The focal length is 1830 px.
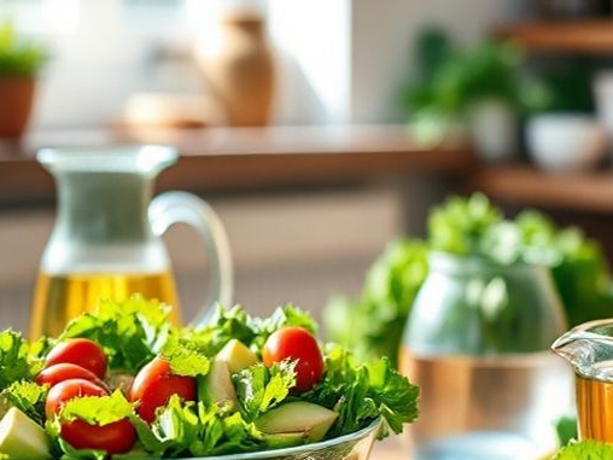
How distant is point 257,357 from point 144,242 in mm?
333

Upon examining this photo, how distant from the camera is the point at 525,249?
63.6 inches

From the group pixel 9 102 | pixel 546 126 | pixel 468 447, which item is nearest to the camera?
pixel 468 447

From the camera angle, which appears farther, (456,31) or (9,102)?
(456,31)

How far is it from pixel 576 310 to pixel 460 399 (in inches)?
11.8

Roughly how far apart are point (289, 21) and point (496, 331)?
227cm

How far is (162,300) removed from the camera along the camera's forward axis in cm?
140

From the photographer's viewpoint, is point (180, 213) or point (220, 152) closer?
point (180, 213)

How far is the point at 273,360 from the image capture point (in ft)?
3.46

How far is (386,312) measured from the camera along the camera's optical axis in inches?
61.4

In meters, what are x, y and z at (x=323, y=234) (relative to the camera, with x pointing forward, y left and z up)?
(3.30, -0.03, -0.01)

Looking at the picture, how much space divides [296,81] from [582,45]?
557mm

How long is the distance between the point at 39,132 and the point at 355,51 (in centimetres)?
63

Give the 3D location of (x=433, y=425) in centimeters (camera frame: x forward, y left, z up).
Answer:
(136, -9, -15)

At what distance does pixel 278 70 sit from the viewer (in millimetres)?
3308

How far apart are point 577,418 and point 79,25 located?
2.32 m

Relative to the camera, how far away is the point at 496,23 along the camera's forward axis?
3734 millimetres

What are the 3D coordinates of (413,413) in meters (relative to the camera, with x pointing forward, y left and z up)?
(1.06, -0.06, -0.11)

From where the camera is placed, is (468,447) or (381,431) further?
(468,447)

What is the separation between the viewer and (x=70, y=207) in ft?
4.59

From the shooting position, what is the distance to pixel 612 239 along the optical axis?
137 inches

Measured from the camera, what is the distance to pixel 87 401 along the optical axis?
3.08ft

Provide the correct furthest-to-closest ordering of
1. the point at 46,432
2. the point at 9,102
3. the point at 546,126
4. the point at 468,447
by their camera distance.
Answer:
1. the point at 546,126
2. the point at 9,102
3. the point at 468,447
4. the point at 46,432
